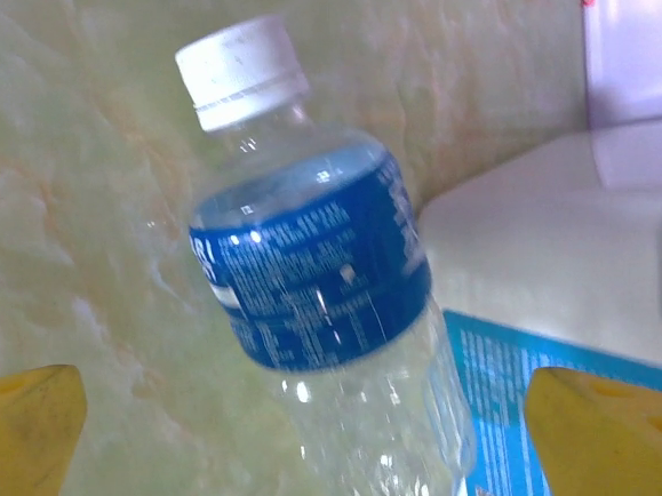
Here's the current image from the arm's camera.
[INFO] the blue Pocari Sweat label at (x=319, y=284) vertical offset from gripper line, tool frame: up by 0.3 centimetres
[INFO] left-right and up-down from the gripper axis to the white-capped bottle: right by 0.1 centimetres / up by 1.2 centimetres
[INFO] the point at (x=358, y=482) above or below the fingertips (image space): below
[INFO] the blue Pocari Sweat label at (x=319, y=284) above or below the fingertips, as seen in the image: above
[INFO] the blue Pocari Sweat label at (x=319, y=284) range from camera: 11.4 centimetres
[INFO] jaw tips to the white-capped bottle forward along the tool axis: 2.6 centimetres
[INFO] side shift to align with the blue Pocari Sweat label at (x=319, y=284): right by 0.4 centimetres
